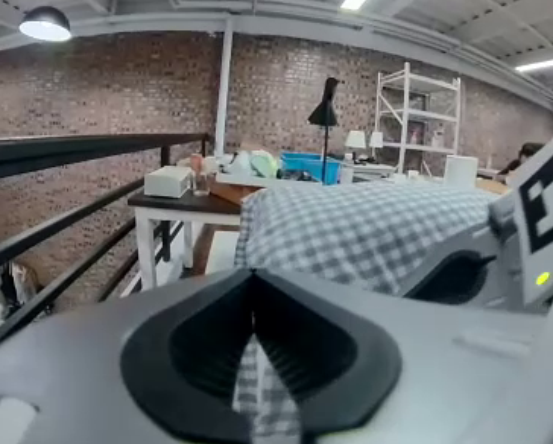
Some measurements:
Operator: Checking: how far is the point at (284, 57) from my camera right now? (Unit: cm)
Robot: 248
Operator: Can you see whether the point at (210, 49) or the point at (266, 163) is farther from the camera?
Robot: point at (210, 49)
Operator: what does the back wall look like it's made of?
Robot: Brick
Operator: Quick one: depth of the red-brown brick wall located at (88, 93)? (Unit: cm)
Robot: 226
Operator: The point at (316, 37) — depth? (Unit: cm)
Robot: 240
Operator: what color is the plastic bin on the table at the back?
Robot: Blue
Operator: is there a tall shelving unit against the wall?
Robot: Yes, a white one
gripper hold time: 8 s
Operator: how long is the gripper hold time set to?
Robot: 8 s
